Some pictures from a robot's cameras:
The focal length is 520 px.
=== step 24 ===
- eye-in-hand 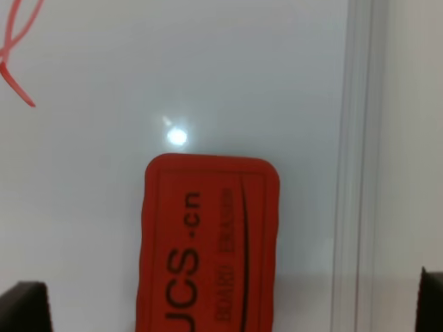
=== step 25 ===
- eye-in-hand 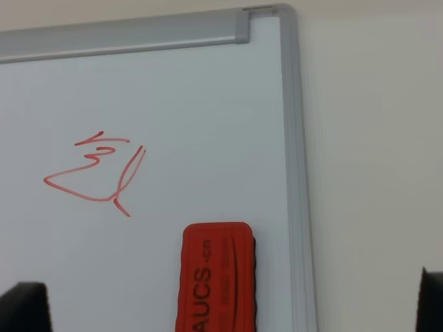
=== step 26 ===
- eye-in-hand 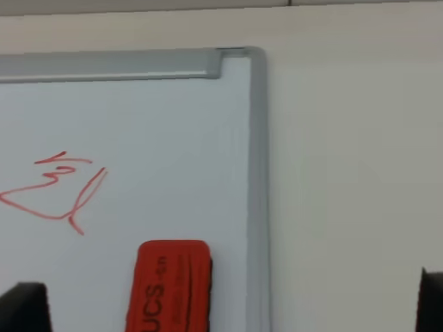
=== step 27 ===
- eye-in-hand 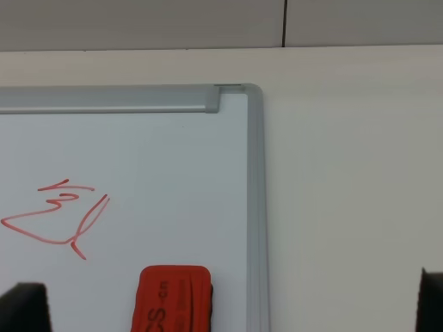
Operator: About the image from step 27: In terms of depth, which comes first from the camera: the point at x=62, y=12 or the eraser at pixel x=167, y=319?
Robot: The eraser at pixel x=167, y=319.
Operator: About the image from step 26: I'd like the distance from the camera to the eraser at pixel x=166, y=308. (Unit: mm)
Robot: 374mm.
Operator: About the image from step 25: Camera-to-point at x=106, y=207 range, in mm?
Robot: 472mm.
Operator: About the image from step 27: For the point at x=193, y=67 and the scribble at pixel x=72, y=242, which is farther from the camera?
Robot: The point at x=193, y=67.
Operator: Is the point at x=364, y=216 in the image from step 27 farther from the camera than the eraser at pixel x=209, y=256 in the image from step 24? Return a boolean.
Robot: True
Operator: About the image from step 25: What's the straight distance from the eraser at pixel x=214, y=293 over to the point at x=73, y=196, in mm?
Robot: 175mm.
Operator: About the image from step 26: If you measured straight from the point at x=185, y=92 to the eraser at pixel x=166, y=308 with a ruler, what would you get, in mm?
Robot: 256mm.
